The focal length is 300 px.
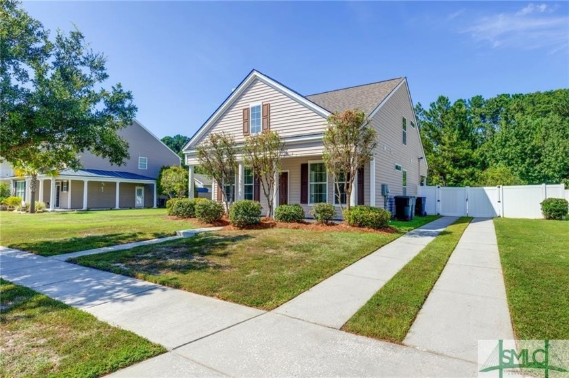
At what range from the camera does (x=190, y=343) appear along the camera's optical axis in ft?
9.50

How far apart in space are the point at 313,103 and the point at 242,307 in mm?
10020

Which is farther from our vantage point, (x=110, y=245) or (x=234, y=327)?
(x=110, y=245)

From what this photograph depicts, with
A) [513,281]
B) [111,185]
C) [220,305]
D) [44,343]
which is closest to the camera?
[44,343]

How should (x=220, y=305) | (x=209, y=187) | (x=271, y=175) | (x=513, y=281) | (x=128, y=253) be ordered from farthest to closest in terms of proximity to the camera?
(x=209, y=187), (x=271, y=175), (x=128, y=253), (x=513, y=281), (x=220, y=305)

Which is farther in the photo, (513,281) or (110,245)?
(110,245)

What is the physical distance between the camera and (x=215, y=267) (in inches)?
222

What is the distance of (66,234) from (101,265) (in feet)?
17.3

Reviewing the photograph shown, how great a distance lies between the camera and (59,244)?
26.7 feet

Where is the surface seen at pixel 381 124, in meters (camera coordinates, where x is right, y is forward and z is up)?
(4.26, 13.09, 2.81)

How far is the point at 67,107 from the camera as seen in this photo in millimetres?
6738

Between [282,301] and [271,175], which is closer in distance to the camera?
[282,301]

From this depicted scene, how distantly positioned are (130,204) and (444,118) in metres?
31.5

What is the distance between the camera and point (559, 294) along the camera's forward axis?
4082 mm

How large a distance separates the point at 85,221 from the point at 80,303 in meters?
12.3

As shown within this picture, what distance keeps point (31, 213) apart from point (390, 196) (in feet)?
77.3

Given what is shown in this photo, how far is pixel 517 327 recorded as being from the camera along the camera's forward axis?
319 centimetres

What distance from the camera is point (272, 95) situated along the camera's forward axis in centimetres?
1359

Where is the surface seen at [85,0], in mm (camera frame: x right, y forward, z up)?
(-5527, 8305, 5244)

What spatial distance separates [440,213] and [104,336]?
60.7 feet

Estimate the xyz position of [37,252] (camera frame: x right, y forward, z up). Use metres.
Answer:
(-5.93, 7.18, -1.52)

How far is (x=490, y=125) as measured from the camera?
3647 centimetres

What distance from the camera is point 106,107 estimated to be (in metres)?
8.25
